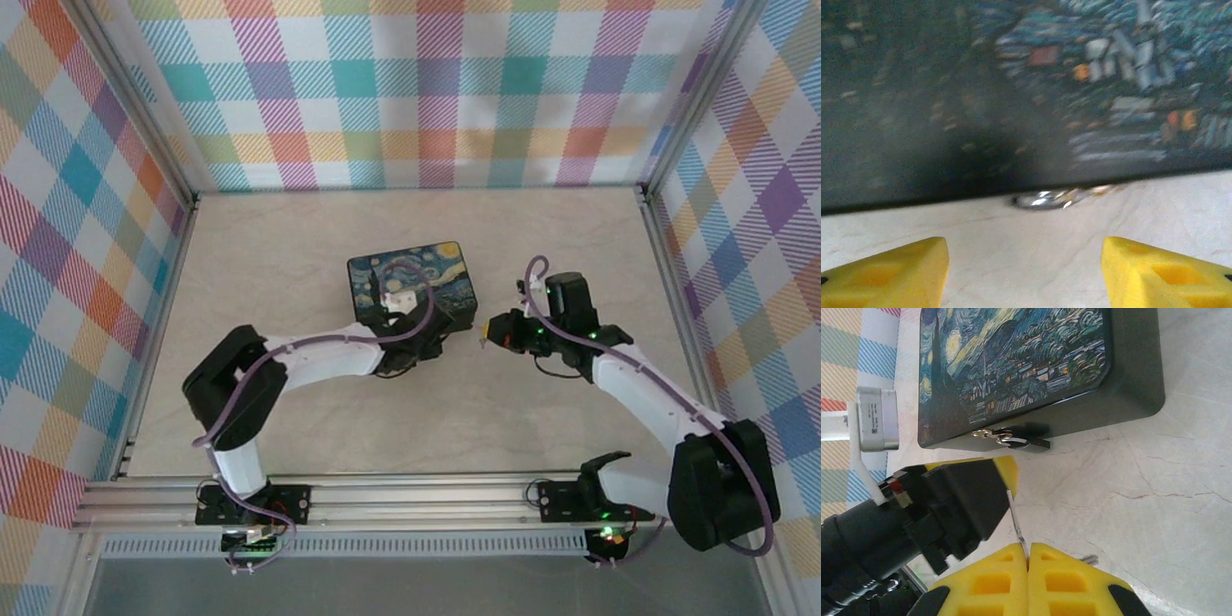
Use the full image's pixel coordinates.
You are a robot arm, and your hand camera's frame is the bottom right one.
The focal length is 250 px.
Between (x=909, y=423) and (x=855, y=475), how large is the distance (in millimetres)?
260

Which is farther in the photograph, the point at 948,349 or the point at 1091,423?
the point at 948,349

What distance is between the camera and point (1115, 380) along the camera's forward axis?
0.128m

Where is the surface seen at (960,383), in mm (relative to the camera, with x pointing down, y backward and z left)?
(-71, -226, 56)

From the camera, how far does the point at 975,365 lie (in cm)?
20.9

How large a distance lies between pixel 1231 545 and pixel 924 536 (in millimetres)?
188

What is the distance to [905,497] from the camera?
15.8 centimetres

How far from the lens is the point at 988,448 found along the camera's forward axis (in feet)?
1.039

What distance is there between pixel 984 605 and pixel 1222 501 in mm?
164

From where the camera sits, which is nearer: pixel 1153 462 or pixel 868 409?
pixel 868 409

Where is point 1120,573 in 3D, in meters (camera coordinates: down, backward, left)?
(0.087, -0.198, -0.077)

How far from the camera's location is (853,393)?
65.2cm

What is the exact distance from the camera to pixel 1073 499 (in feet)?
0.773

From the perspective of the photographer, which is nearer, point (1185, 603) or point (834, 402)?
point (1185, 603)

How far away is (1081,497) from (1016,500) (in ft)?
0.290

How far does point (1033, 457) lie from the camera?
10.87 inches

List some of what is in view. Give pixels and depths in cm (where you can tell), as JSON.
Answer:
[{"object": "box", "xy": [1033, 366], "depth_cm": 15.9}, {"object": "key", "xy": [1015, 519]}, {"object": "worktop", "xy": [1154, 500], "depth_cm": 18.3}]

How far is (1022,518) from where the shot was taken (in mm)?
282
